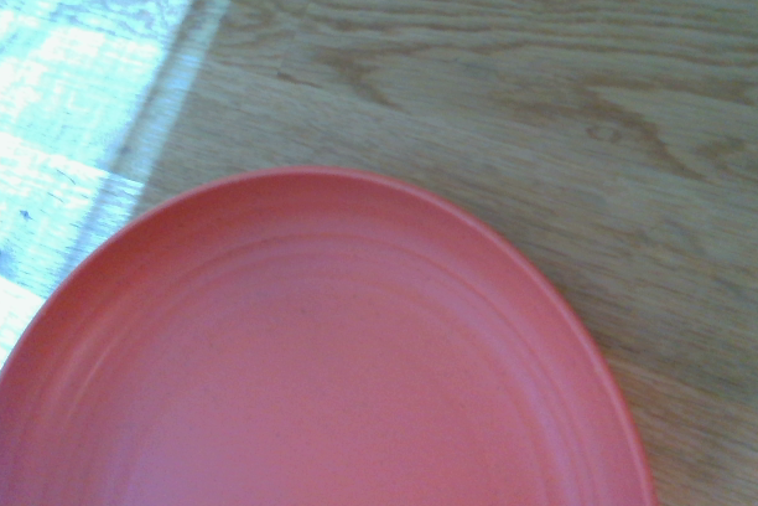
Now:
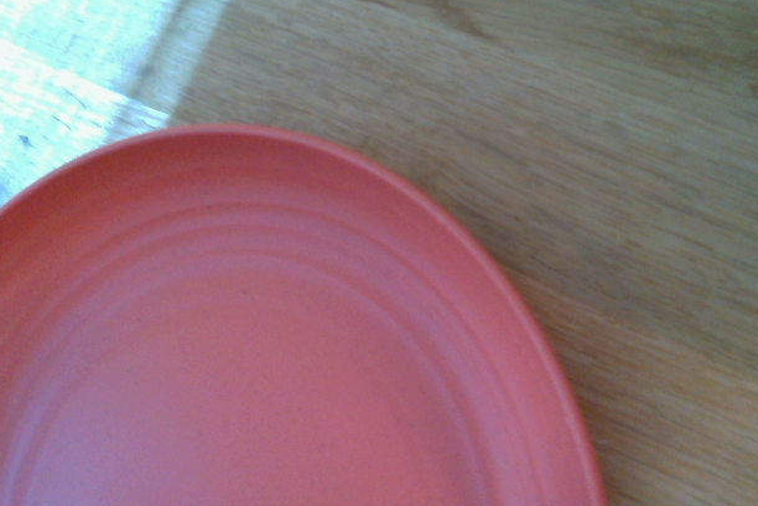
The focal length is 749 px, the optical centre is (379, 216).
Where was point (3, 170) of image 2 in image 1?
[6, 240]
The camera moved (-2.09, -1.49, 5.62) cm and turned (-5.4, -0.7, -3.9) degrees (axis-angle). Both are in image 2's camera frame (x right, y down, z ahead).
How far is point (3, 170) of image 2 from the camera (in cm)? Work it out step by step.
In image 1: (6, 240)
Lens distortion: small
With the camera's turn undone = (6, 240) rotated by (5.4, 0.7, 3.9) degrees = (18, 144)
Shift in y = 144 - 170 = -26 px
Pixels from centre = 144 - 216 = -72 px
Depth = (focal length × move down - pixels from centre × move ahead) / shift = (749 × (-1.49) - (-72) × 5.62) / (-26) = (-1116.01 - (-404.64)) / (-26) = -711.37 / (-26) = 27.4 cm
